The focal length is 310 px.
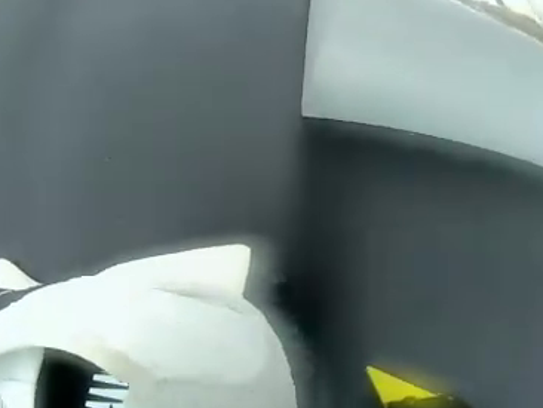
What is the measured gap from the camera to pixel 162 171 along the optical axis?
0.481 ft

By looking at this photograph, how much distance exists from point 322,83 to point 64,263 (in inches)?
6.12

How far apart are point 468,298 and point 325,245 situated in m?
0.086

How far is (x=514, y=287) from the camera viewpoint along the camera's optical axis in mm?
138

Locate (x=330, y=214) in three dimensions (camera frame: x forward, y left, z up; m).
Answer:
(0.144, -0.027, -0.005)

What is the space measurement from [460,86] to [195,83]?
121mm

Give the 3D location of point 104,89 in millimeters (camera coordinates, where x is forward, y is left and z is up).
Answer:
(152, 95, 67)

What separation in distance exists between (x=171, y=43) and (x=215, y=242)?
11.3cm

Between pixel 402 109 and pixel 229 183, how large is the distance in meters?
0.085

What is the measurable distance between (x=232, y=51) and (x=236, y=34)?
0.011 metres

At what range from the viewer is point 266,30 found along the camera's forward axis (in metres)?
0.153

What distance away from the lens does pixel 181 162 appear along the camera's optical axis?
14.7 centimetres

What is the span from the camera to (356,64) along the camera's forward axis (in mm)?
95

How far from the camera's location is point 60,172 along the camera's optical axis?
148 millimetres

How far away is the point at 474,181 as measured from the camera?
0.144 metres

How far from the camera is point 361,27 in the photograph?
0.073 metres

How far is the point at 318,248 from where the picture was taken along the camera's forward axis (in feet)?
0.466

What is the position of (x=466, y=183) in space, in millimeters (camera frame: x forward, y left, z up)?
(144, -103, 15)
